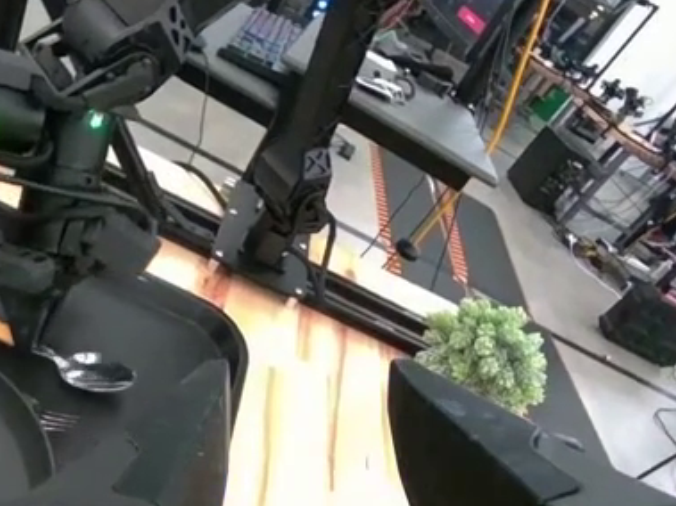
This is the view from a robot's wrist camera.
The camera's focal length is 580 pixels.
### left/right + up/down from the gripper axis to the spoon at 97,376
Move 15.5 centimetres to the left and 19.7 centimetres down.

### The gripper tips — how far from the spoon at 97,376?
It's 42.5 centimetres.

